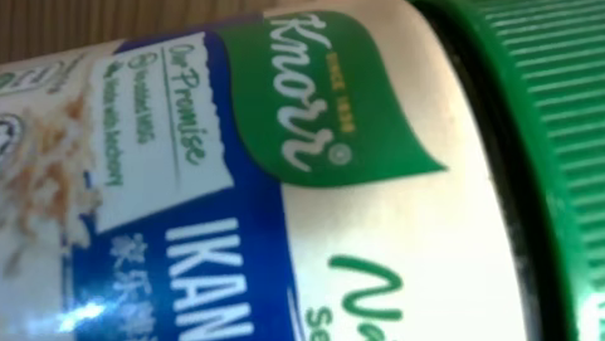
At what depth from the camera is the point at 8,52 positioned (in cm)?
14.0

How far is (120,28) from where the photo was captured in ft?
0.462

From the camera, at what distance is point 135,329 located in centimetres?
5.2

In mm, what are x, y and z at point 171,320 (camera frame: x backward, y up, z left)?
(-53, -19, 16)

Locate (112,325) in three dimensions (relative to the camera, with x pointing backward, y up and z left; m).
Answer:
(-0.053, -0.019, 0.024)

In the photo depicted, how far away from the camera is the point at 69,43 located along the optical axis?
140 millimetres

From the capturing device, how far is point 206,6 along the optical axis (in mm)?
141

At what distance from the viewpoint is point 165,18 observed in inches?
5.55

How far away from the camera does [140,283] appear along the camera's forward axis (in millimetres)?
53

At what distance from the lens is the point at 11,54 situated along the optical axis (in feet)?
0.459

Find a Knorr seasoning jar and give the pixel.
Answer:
(186,195)
